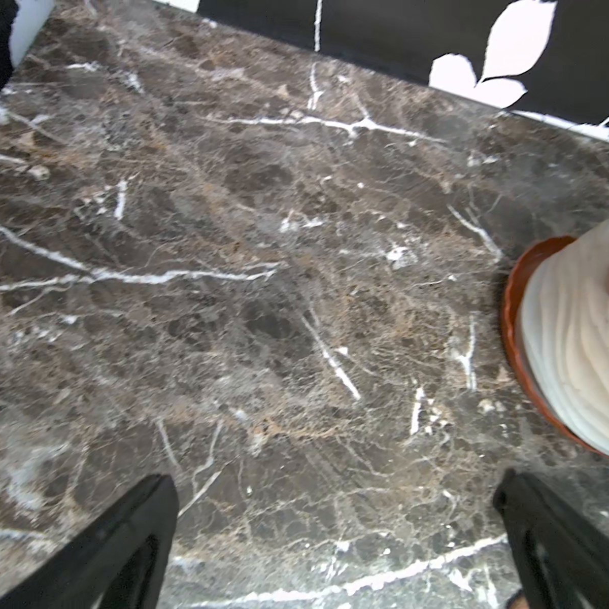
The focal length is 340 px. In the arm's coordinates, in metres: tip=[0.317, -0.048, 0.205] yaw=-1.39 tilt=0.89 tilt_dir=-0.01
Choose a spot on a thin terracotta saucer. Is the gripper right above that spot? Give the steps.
Thin terracotta saucer: pixel (517, 360)
Spot straight below the gripper: (284, 464)
Gap right in the image: about 0.212 m
Gap up in the image: about 0.081 m
Image right, in the arm's axes = (cos(yaw), sin(yaw)) = (cos(-1.39), sin(-1.39)) = (0.180, -0.984)
Image up, in the arm's axes = (-sin(yaw), cos(yaw)) = (0.984, 0.180)
Move = gap right * image right + gap up * image up = 0.212 * (0.180, -0.984) + 0.081 * (0.984, 0.180) = (0.118, -0.194) m
New position = tip + move = (0.317, -0.048) + (0.118, -0.194) = (0.435, -0.242) m
Distance to move = sqrt(0.118^2 + (-0.194)^2) = 0.227 m
Lined up (within 0.02 m)? 0.227 >= 0.02, so no
